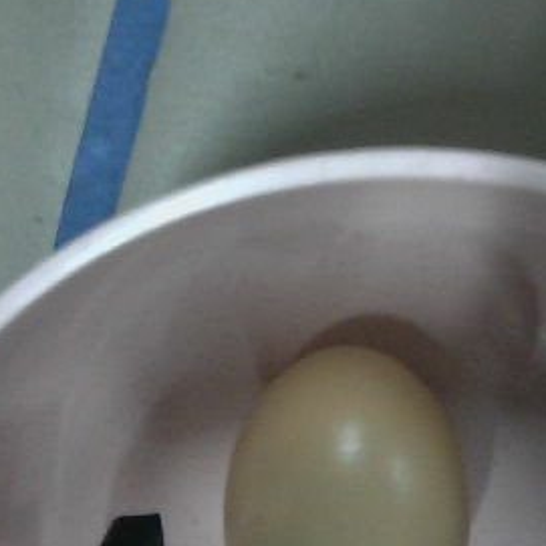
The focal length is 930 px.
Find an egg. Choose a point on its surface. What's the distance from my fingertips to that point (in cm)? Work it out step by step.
Where the fingertips would meet: at (442, 536), depth ~ 16.0 cm
Egg: at (345, 484), depth ~ 15.1 cm
Ahead = object depth - fingertip depth = 15.1 - 16.0 = -0.9 cm
Right of the fingertips ~ -1.6 cm
Down from the fingertips ~ -1.2 cm
Total distance = sqrt(ahead**2 + right**2 + down**2) = sqrt((-0.9)**2 + (-1.6)**2 + (-1.2)**2) = 2.2 cm
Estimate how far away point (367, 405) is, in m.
0.153
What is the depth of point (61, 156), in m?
0.177
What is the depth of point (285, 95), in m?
0.174
